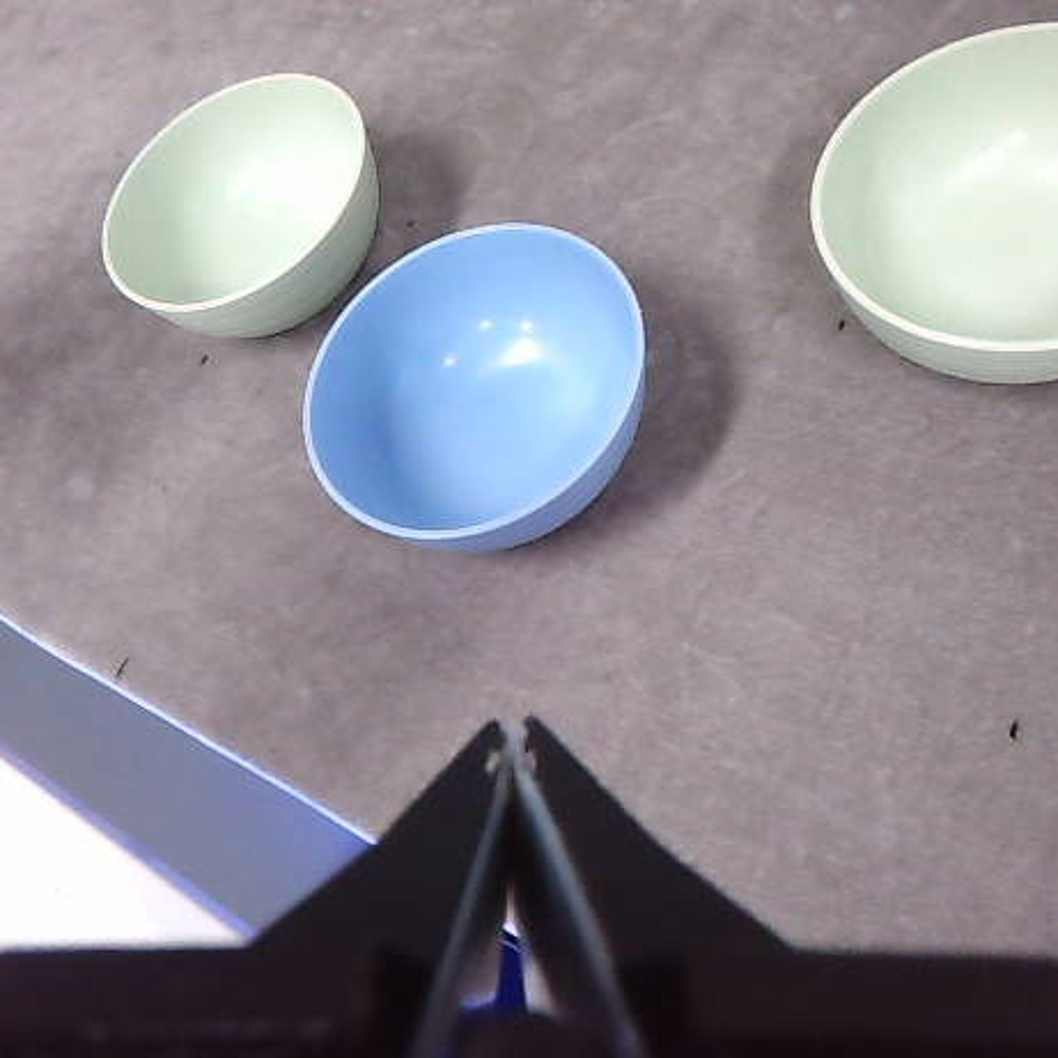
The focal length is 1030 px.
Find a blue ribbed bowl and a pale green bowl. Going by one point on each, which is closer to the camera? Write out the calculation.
Blue ribbed bowl: at (478, 379), depth: about 44.1 cm
Pale green bowl: at (246, 205), depth: about 52.6 cm
Compare the depths: 44.1 < 52.6
Closer: blue ribbed bowl
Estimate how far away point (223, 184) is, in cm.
52.2
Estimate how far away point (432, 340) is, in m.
0.437
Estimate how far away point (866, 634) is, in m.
0.350
